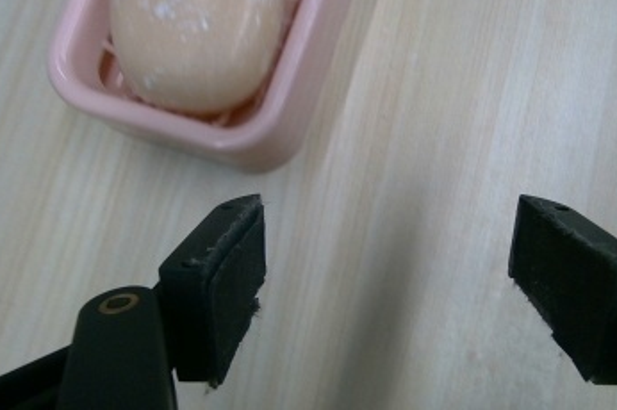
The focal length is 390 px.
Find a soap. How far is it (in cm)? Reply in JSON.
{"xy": [195, 31], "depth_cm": 11.6}
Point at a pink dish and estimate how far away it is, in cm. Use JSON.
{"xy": [250, 138], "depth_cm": 12.4}
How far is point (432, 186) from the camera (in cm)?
15.5
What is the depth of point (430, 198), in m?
0.15
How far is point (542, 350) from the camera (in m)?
0.15
